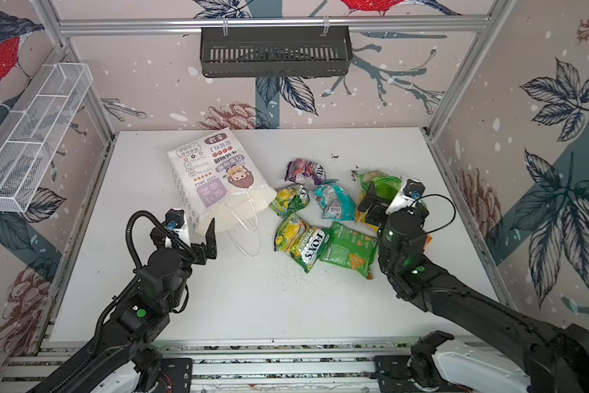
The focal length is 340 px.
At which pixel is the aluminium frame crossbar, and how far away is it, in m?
(322, 26), 0.917 m
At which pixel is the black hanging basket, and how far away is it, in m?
(222, 54), 0.950 m
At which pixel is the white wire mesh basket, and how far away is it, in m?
(66, 84), 0.933 m
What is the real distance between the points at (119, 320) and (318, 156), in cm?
79.6
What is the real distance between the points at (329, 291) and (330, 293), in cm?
0.8
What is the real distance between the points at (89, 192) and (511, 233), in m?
1.246
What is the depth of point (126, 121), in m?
1.233
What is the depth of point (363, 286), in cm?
87.4
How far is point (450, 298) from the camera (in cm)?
55.6
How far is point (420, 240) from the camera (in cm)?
59.9
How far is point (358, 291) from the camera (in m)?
0.870
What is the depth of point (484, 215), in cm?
99.5
